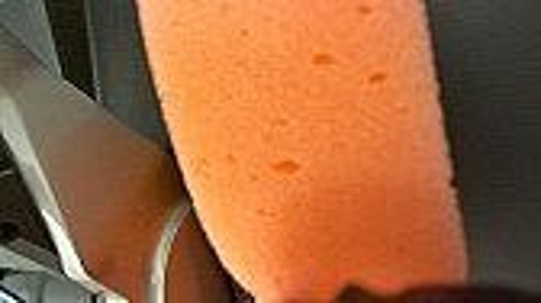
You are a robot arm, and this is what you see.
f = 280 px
How far away does the spot at [69, 240] sit from the point where this was shot? [inches] A rough figure will do. Number only.
5
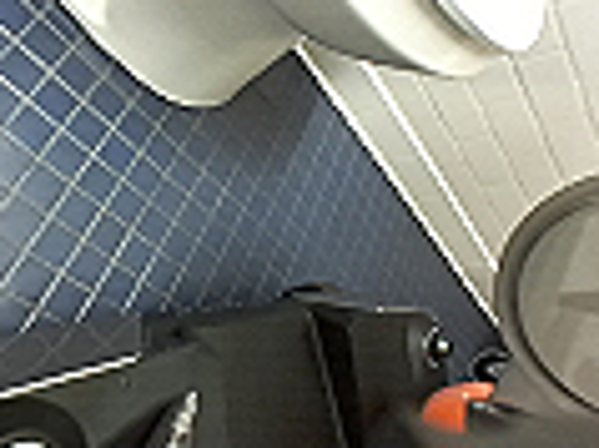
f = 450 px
How far away does the spot at [173, 218] sit from the point where this was shot? [inches] A rough figure will do. Number only.
26
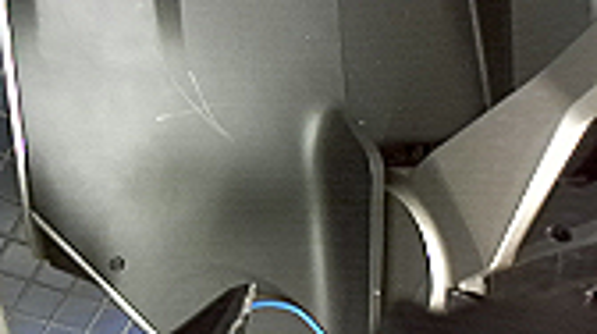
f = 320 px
How far away does the spot at [318, 179] sit from the point where this was shot? [inches] A rough figure will do. Number only.
10
